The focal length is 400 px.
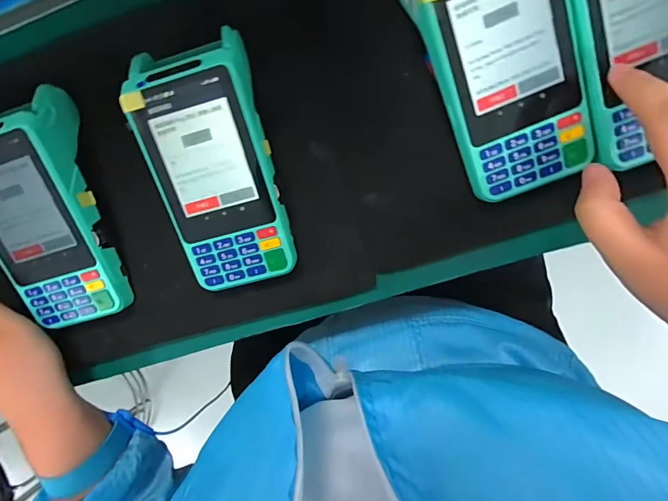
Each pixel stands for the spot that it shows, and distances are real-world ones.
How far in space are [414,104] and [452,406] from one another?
20.5 centimetres

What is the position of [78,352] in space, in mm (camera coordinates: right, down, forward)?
(-204, 82, 307)

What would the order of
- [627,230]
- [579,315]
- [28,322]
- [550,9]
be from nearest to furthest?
[627,230]
[550,9]
[28,322]
[579,315]

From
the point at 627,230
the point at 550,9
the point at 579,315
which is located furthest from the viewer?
the point at 579,315

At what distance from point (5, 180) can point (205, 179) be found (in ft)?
0.442

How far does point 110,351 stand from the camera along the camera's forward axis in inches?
12.41

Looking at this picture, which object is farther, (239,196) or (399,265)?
(399,265)

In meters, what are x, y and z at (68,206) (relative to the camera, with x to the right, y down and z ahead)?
(-0.181, -0.030, 0.261)

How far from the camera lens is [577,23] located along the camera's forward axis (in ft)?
0.751

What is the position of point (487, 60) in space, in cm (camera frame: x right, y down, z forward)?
(9.0, -11.1, 23.7)

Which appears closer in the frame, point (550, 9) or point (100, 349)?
point (550, 9)

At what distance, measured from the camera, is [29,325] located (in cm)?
28.9

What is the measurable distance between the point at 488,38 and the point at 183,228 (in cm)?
22.2

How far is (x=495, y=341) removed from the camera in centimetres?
34.6

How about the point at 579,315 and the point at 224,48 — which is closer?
the point at 224,48

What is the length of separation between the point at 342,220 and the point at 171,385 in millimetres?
1089

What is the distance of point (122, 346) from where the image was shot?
31.7 cm

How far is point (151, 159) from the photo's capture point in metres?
0.249

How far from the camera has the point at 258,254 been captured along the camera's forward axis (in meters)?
0.274

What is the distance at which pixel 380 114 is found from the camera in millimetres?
294

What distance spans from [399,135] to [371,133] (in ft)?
0.068

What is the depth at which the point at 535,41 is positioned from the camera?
234mm
